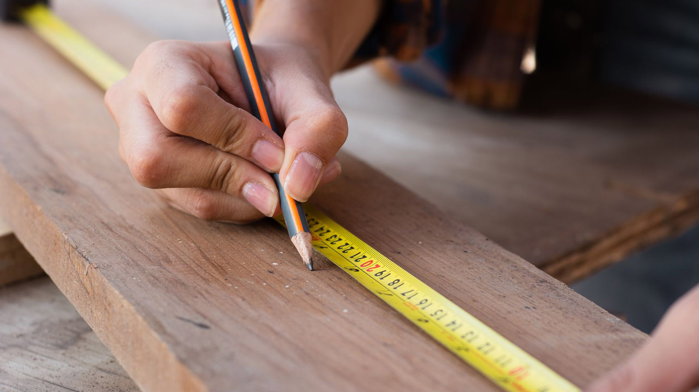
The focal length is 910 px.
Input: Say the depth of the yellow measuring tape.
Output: Its depth is about 43.5cm.
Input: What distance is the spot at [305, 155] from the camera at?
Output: The spot at [305, 155] sits about 43.1cm away.
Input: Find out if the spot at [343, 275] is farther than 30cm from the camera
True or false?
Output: true
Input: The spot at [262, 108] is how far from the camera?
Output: Depth: 45.9cm.
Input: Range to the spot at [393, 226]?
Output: I'd say 47.4cm.
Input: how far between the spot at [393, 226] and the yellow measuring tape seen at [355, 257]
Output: Somewhere around 4.6cm.
